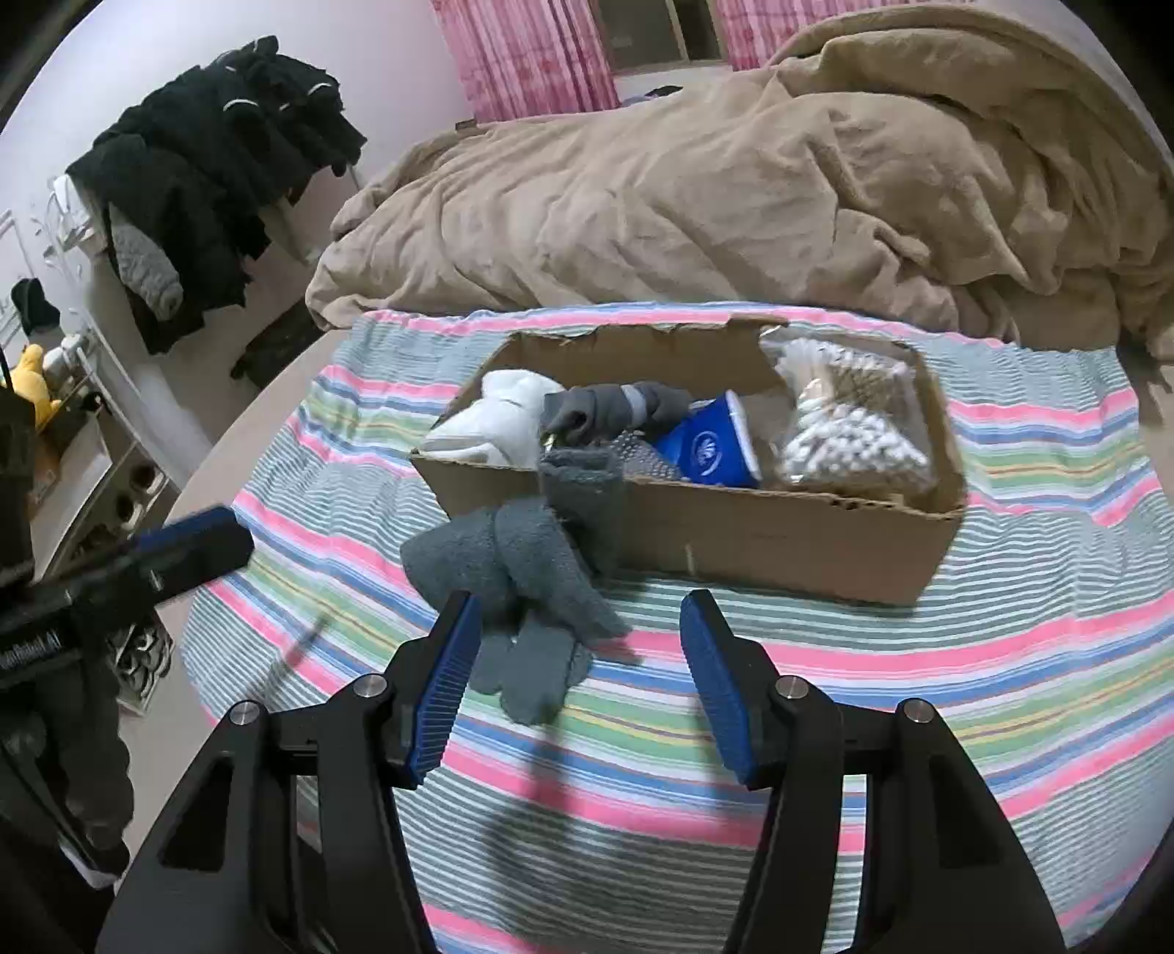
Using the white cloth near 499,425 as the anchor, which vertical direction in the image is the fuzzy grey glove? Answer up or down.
down

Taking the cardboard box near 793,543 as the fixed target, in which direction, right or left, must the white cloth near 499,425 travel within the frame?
right

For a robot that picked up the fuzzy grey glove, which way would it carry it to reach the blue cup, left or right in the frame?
right

